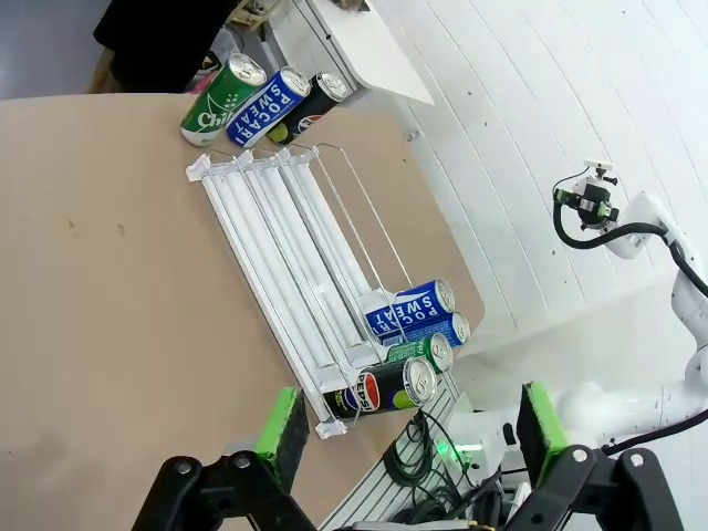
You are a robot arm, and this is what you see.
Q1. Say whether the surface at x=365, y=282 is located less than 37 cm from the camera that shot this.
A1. No.

